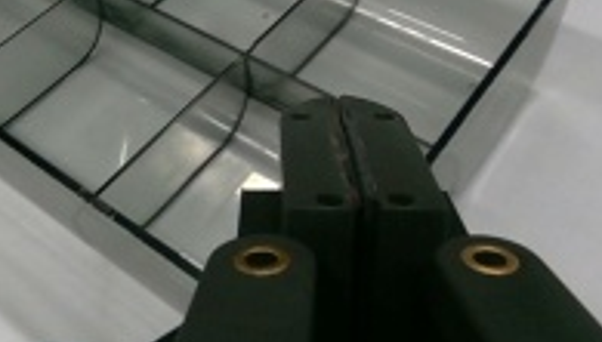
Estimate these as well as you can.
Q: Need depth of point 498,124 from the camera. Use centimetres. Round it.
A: Approx. 18 centimeters
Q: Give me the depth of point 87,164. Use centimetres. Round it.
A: Approx. 19 centimeters
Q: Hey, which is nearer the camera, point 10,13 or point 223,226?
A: Point 223,226
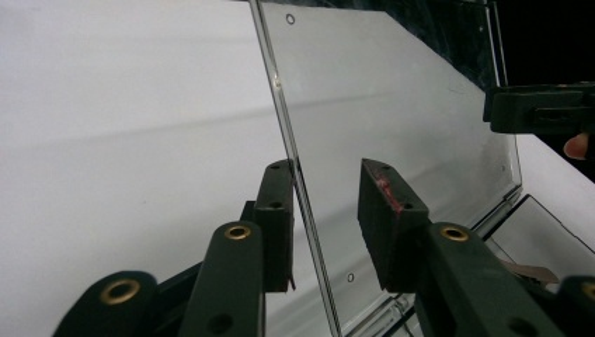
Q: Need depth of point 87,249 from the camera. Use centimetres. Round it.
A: Approx. 13 centimeters
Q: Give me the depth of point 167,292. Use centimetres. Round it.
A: Approx. 6 centimeters
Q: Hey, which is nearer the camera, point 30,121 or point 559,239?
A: Point 30,121
